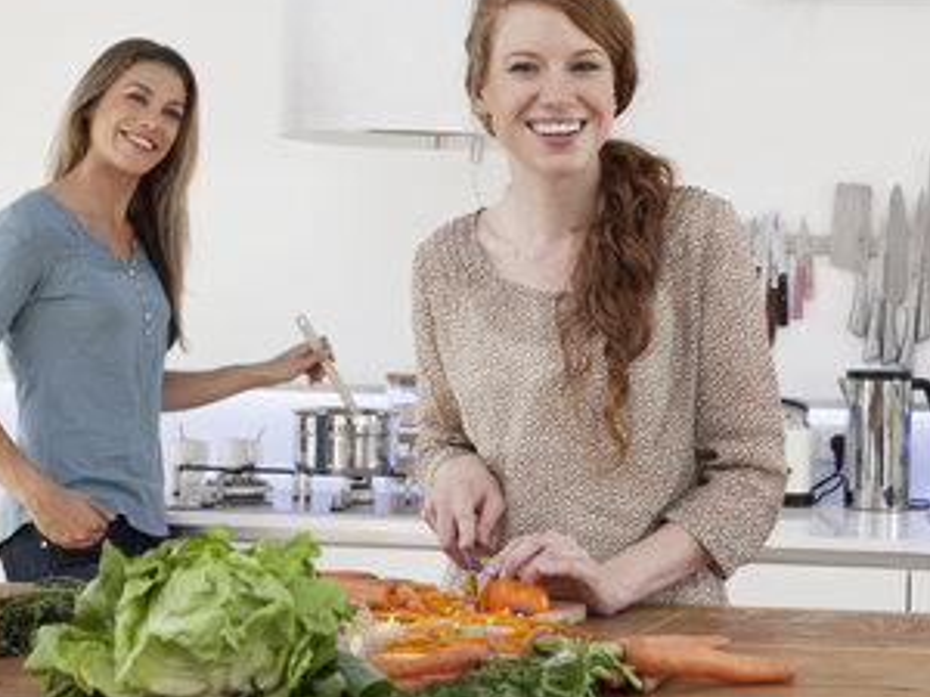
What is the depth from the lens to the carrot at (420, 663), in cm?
148.8
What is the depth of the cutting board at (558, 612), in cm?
178.0
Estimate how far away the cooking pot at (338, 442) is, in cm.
361.7
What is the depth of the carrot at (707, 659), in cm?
153.7
